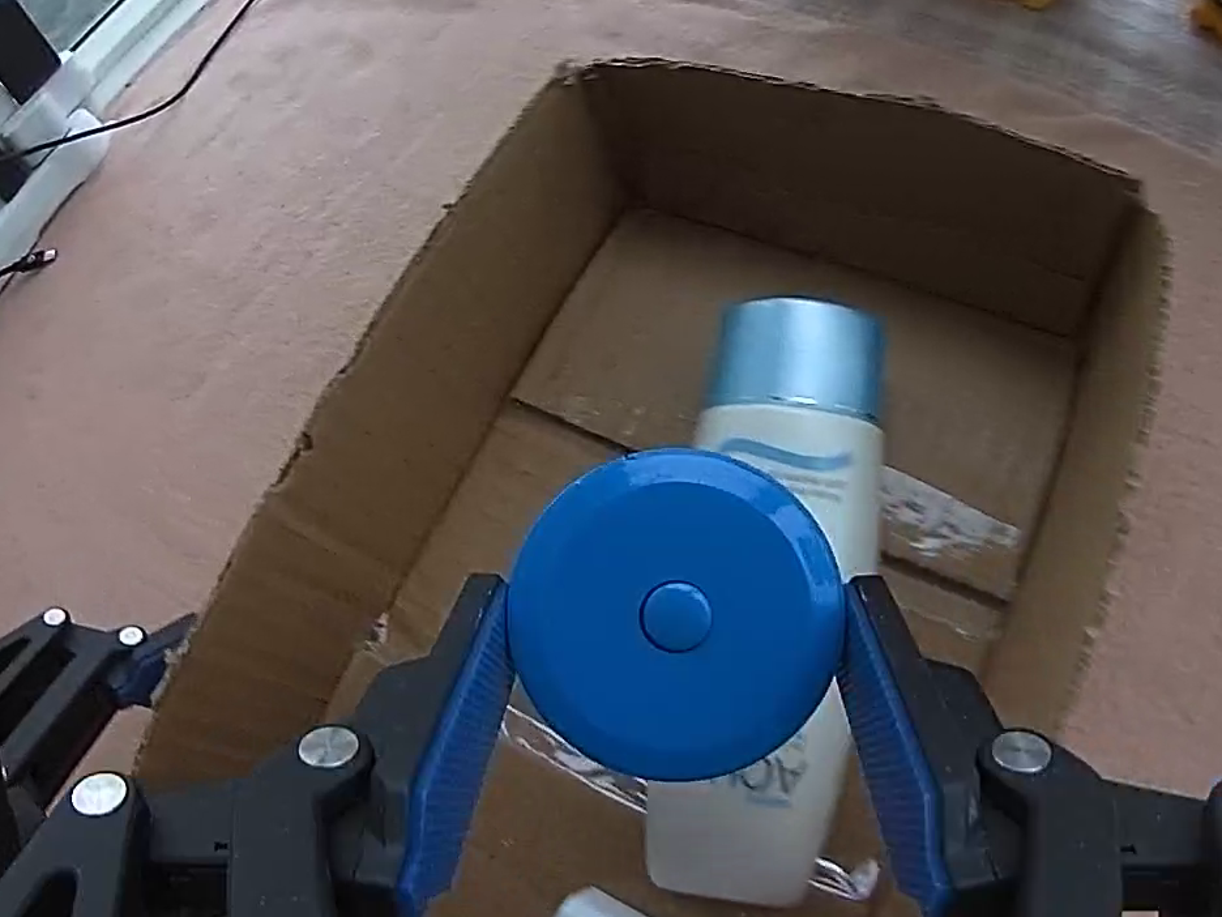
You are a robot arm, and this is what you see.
I'm about to grab the round blue tape measure at column 679, row 591. How wide is it? A rough figure will do.
0.05 meters.
Report the depth value at the cardboard box at column 548, row 332. A rough figure will do.
0.25 meters.
If you measured from the camera, would the round blue tape measure at column 679, row 591 or the white bottle at column 795, row 367 be closer?
The round blue tape measure.
